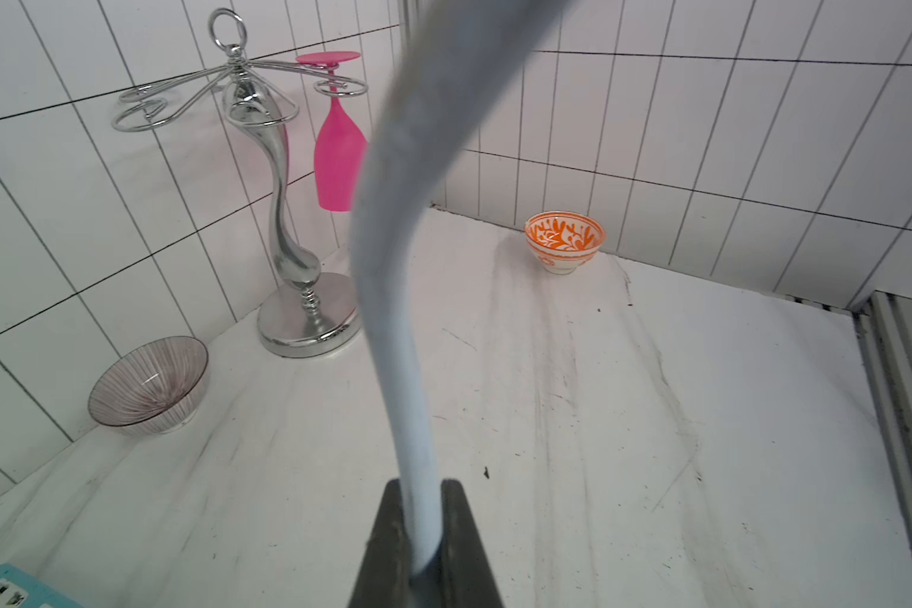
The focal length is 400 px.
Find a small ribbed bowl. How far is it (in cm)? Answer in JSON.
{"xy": [147, 395], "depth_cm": 44.3}
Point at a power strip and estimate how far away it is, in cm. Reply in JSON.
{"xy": [8, 601], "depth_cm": 28.6}
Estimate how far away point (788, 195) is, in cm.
52.4
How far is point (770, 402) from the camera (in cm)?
40.9
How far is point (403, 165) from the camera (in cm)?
5.3
